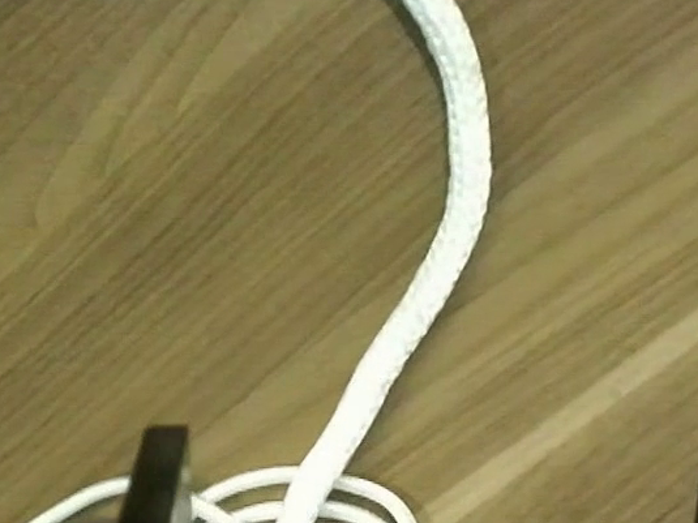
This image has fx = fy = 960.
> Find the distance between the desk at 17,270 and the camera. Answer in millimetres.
322 millimetres
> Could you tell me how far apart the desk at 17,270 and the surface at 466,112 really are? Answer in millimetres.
161 millimetres
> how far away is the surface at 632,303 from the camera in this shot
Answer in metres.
0.350 metres
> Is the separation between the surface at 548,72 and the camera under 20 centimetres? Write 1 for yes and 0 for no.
0
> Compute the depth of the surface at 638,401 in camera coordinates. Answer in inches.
14.0 inches
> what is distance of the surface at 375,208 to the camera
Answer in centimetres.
33.4 centimetres
